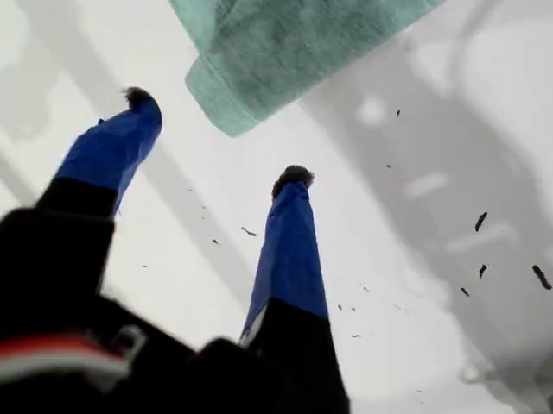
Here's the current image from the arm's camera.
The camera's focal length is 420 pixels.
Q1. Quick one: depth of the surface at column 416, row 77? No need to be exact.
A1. I'd say 17cm.

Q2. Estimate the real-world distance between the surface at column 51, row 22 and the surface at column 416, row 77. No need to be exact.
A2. Best guess: 20cm.

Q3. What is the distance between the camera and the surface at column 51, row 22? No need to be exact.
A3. Roughly 24cm.

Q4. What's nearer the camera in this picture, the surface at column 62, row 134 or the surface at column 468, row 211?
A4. The surface at column 468, row 211, it seems.

